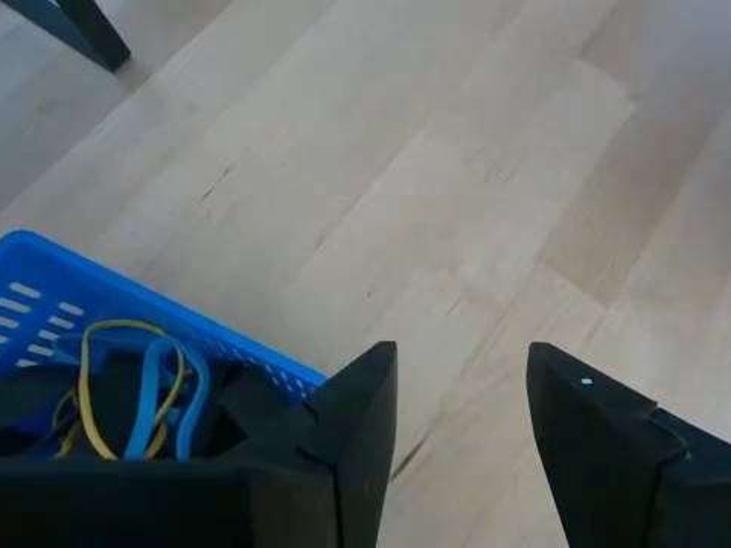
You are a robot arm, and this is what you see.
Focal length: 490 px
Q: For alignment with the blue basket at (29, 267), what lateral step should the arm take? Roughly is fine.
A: Left: 16 cm
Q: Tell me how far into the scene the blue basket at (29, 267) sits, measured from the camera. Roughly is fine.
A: Around 20 cm
